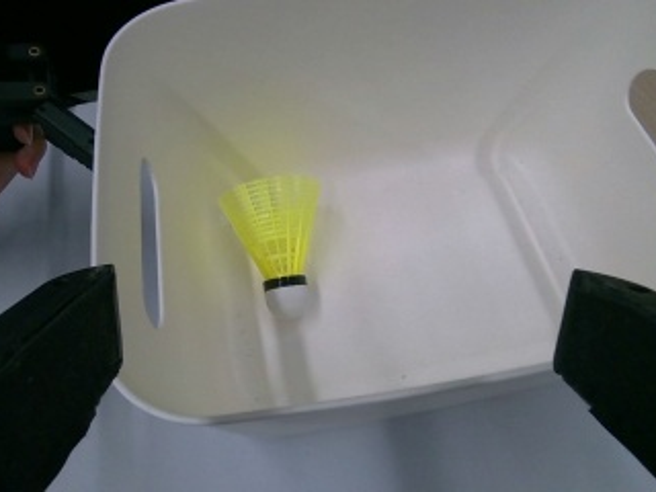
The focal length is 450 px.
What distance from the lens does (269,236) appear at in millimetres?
260

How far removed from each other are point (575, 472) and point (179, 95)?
290mm

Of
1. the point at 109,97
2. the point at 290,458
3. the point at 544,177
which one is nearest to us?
the point at 109,97

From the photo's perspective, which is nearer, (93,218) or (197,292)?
(93,218)

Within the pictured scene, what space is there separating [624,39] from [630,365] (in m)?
0.228

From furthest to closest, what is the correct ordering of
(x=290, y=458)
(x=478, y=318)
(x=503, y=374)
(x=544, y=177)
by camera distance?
(x=544, y=177)
(x=478, y=318)
(x=290, y=458)
(x=503, y=374)

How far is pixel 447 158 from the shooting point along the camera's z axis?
0.328m

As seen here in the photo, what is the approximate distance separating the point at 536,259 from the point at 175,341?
22.9 cm

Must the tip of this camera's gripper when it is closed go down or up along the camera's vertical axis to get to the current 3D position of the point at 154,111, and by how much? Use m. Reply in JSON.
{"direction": "up", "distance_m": 0.073}

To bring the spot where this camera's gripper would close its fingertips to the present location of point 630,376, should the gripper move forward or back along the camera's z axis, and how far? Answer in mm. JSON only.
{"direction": "back", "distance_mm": 36}

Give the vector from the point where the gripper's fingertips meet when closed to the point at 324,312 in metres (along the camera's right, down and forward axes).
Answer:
(-0.002, 0.035, 0.168)

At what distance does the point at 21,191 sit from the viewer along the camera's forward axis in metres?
0.319

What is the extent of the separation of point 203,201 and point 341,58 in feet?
0.375

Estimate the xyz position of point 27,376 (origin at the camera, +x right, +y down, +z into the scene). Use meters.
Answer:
(-0.041, 0.018, 0.058)

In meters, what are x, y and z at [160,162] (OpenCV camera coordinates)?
(-0.084, -0.042, 0.219)

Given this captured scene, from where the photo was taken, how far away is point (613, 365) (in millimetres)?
80

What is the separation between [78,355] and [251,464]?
0.666 feet

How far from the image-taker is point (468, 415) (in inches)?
10.21

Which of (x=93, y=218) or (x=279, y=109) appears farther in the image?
(x=279, y=109)

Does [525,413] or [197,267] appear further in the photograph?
[525,413]

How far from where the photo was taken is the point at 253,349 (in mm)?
269

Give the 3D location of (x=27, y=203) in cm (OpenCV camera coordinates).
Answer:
(-22.5, -3.2, 31.5)

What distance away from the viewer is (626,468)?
0.820 ft

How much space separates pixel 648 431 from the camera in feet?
0.246

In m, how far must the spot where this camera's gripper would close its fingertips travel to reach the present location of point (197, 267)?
0.146

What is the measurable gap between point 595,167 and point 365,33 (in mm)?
156

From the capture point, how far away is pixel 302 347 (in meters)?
0.271
